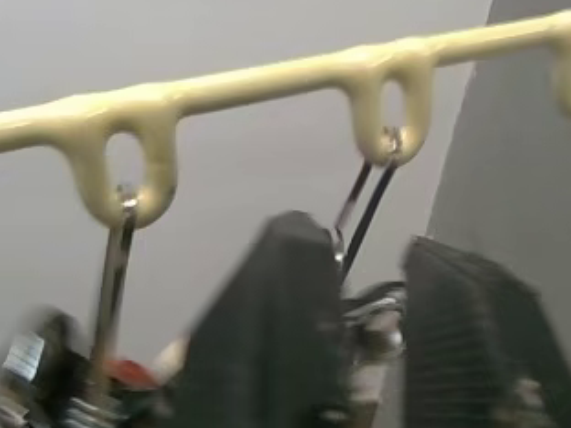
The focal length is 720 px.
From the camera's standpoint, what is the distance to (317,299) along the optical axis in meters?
0.08

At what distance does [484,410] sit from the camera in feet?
0.24

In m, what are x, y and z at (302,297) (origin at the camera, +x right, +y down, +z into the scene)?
(0.002, 0.009, 0.080)

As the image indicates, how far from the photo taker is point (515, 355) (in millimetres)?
74

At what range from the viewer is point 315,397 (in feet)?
0.23

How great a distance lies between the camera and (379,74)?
0.14 meters

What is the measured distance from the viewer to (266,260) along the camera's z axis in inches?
3.38

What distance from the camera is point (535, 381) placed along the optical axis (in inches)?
2.82

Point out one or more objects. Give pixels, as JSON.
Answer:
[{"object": "bar", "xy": [255, 88]}, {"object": "metal clip", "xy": [368, 308]}]

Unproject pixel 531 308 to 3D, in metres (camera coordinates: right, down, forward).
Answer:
(0.028, 0.011, 0.082)

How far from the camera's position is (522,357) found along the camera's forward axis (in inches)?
2.92

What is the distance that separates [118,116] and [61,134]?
0.02m
